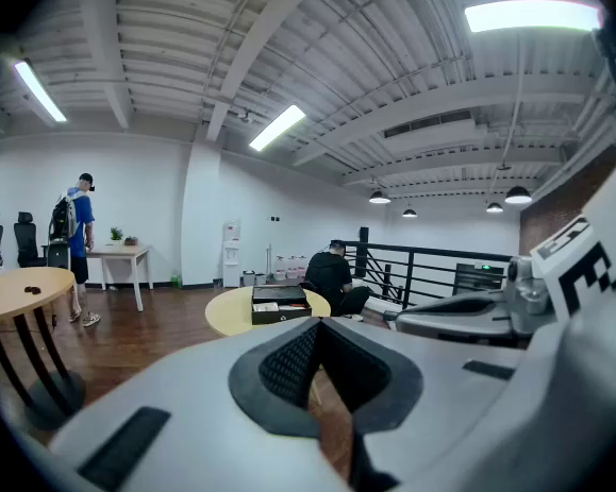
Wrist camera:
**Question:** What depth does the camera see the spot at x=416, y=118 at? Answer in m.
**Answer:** 1.44 m

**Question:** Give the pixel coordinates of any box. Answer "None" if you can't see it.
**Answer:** x=280, y=304

